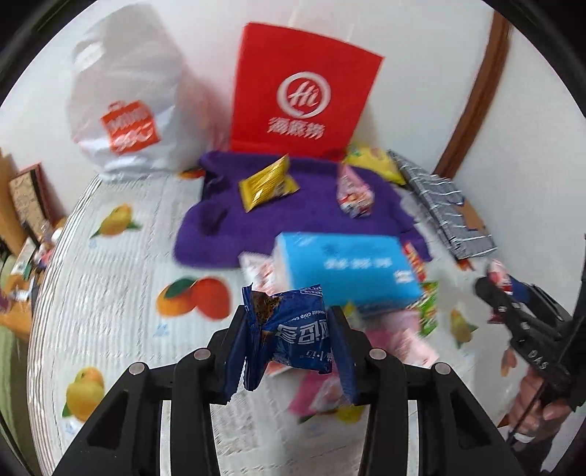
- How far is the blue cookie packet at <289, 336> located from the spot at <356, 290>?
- Approx. 0.114 m
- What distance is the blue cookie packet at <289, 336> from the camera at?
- Approx. 0.102 m
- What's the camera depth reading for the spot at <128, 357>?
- Approx. 0.159 m
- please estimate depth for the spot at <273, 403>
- Approx. 0.168 m
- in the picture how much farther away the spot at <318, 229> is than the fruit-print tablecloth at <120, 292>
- Approx. 0.123 m
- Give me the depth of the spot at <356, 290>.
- Approx. 0.198 m
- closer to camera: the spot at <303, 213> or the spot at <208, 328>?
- The spot at <208, 328>
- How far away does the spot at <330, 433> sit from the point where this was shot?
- Approx. 0.154 m
